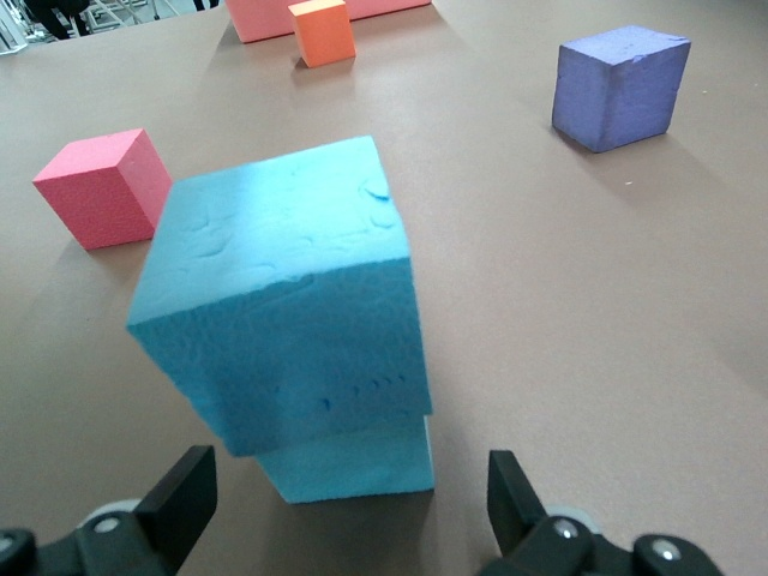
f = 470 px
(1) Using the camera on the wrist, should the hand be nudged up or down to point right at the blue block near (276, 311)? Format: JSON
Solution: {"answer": "up"}
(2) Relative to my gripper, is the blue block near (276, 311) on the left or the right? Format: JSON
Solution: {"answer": "left"}
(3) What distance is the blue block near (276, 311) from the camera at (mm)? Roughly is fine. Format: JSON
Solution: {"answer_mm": 104}
